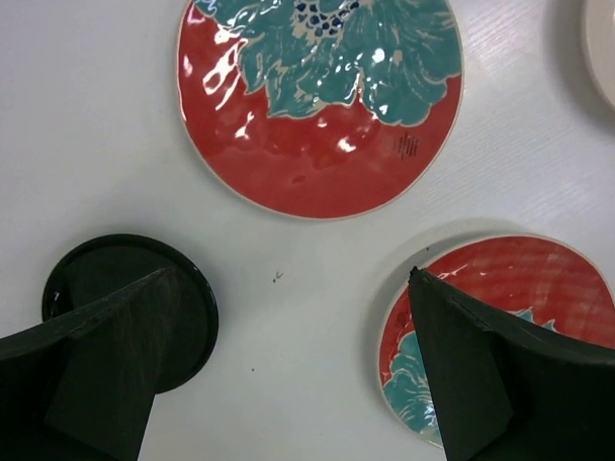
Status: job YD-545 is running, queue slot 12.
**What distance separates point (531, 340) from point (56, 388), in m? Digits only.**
0.095

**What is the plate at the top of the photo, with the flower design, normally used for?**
It is normally used for serving or holding food.

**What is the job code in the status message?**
YD-545

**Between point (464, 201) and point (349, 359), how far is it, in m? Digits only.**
0.178

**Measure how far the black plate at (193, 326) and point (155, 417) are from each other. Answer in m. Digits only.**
0.115

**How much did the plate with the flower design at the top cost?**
Can't tell from the photo.

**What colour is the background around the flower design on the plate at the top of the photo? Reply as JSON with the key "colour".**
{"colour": "red"}

